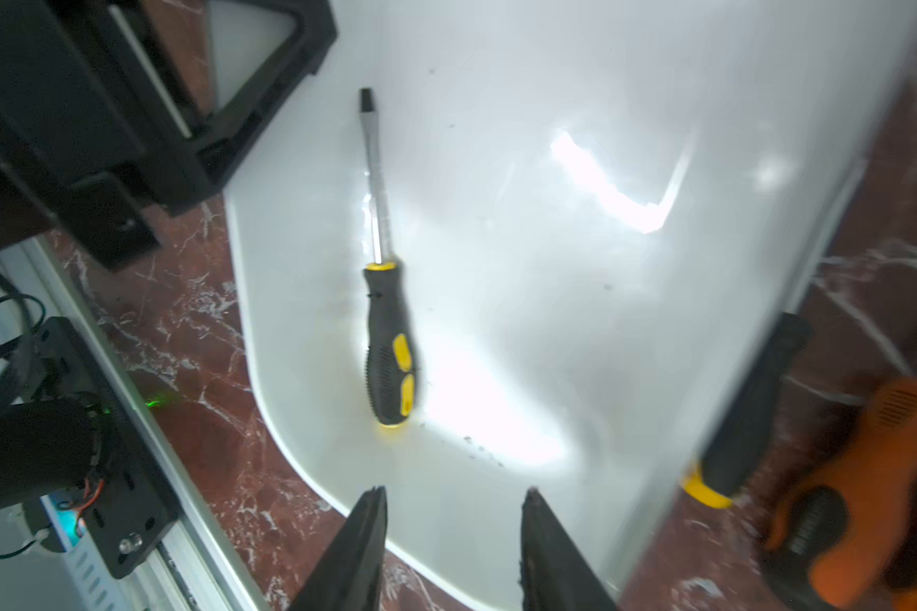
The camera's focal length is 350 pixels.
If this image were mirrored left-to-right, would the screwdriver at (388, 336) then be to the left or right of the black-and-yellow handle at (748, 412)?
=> right
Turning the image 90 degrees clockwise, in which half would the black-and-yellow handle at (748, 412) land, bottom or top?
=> bottom
